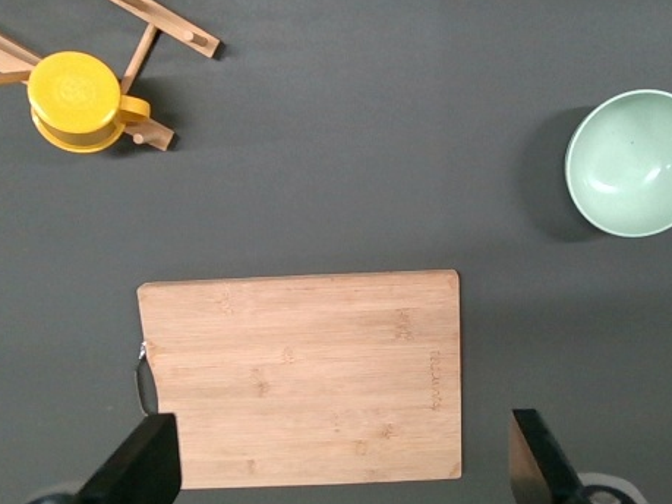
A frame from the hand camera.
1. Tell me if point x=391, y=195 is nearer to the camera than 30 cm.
No
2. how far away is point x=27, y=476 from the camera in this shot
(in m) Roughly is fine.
Around 0.68 m
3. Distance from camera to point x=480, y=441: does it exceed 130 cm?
No
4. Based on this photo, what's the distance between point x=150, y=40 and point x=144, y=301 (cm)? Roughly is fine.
Around 26 cm
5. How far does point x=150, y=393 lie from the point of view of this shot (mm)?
Around 642 mm
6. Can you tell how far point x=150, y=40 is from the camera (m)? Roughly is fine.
Around 0.54 m
